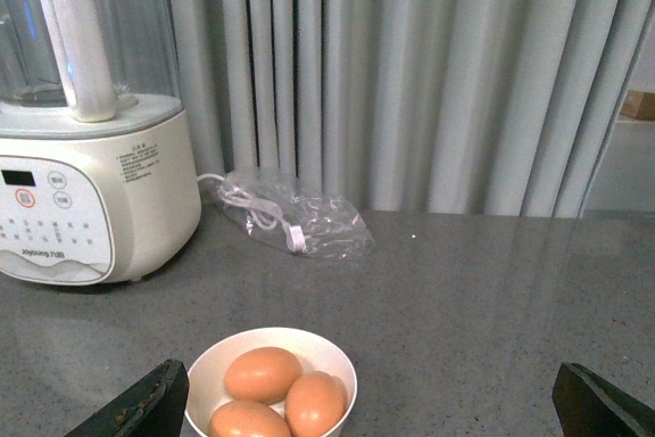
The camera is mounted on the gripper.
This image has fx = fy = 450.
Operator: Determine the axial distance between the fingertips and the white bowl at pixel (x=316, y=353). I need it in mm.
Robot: 201 mm forward.
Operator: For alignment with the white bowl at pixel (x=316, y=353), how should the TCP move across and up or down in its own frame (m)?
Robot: Go 0.016 m to the left and 0.163 m down.
